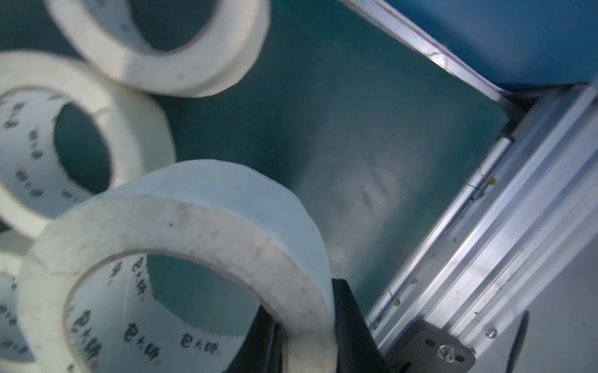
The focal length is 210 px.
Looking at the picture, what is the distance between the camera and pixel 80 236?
0.209 ft

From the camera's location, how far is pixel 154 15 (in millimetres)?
148

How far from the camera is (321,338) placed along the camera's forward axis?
0.225ft

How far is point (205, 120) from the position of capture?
164 millimetres

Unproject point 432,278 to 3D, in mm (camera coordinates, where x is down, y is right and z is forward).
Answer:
(85, 126, 195)

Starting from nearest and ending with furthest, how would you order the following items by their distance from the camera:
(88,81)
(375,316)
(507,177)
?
(88,81) < (507,177) < (375,316)

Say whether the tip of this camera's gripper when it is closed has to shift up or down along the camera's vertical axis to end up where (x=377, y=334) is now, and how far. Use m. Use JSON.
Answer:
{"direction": "down", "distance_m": 0.093}

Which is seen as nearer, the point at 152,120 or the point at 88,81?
the point at 88,81

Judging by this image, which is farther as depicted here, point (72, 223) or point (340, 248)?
point (340, 248)

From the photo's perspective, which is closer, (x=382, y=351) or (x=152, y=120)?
(x=152, y=120)

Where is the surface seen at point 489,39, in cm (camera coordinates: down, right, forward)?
(-10.5, 15.3, 16.5)

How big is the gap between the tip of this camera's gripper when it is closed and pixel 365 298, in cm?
13.6

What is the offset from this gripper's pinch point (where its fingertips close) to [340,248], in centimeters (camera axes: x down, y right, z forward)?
(0.6, 3.8, 9.3)

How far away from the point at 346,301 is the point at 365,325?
1.1cm

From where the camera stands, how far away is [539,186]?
0.571ft

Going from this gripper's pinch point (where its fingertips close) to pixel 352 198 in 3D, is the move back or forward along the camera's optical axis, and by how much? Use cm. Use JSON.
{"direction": "forward", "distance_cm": 8.3}

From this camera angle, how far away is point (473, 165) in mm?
172

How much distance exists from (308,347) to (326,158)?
0.406ft

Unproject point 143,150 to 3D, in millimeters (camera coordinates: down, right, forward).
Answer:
(-19, -104, 141)

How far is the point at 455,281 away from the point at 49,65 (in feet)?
1.106

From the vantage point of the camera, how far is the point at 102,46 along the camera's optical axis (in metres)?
0.118

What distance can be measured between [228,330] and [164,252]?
0.191 m

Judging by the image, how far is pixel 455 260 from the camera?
19.2 cm

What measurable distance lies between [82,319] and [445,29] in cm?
28.3

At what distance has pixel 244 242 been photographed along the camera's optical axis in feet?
0.197

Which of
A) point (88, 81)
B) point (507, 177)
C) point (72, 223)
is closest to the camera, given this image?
point (72, 223)

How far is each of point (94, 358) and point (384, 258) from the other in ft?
0.635
